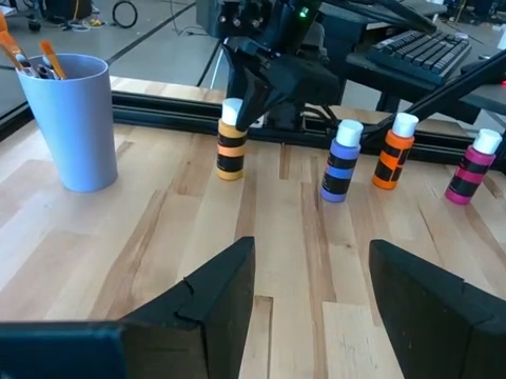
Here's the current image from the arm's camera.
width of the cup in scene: 6.9 cm
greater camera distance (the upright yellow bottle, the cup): The upright yellow bottle
